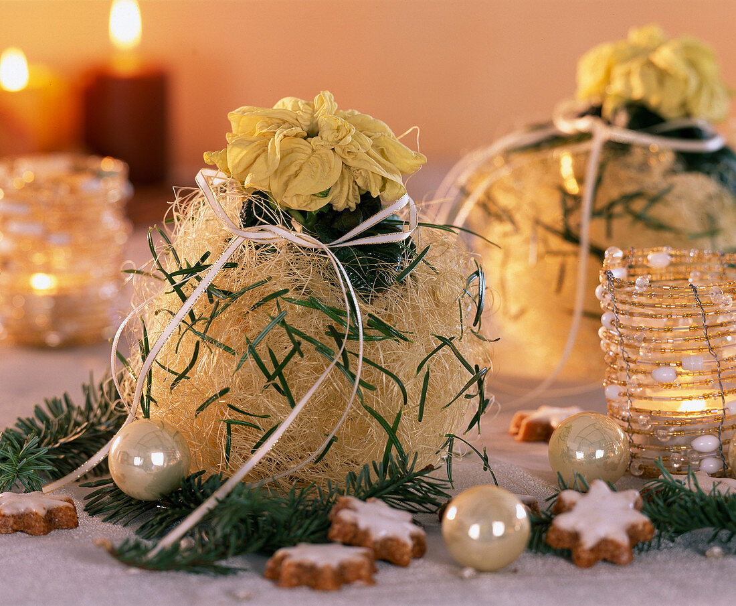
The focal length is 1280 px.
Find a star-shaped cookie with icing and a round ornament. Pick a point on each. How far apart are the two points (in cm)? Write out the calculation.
Star-shaped cookie with icing: at (599, 524), depth ≈ 43.2 cm
Round ornament: at (486, 527), depth ≈ 41.9 cm
Difference in the image plane ≈ 3.9 cm
Depth difference = 43.2 - 41.9 = 1.3 cm
Straight-line distance = √(difference in the image plane² + depth difference²) = √(3.9² + 1.3²) = 4.1 cm
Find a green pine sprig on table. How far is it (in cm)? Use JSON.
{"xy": [254, 513], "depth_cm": 44.1}
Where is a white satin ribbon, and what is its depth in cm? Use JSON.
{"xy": [237, 240], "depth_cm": 46.6}
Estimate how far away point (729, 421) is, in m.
0.498
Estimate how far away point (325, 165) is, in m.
0.460
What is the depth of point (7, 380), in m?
0.666
